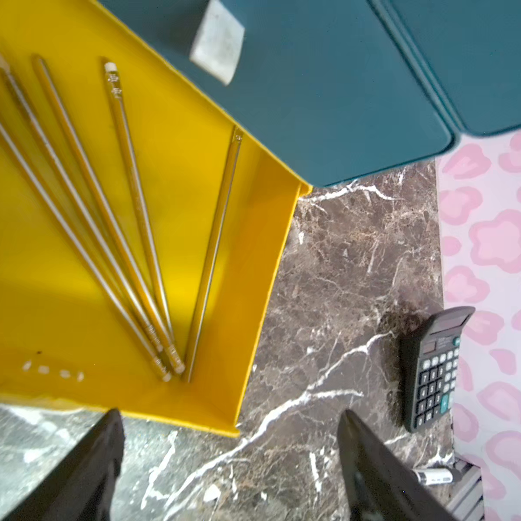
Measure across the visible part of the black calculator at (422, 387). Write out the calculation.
True span ≈ 14.3 cm
Endpoints: (412, 432), (441, 311)
Apparent span = sqrt((441 - 412)^2 + (432 - 311)^2) = 124 px
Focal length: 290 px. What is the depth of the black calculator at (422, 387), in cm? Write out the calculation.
Depth = focal length * true span / apparent span = 290 * 14.3 / 124 = 33.4 cm
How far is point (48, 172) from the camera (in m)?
0.168
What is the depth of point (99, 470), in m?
0.073
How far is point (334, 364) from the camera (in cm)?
29.8
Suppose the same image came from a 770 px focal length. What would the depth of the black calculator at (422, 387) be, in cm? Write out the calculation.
Depth = focal length * true span / apparent span = 770 * 14.3 / 124 = 88.8 cm
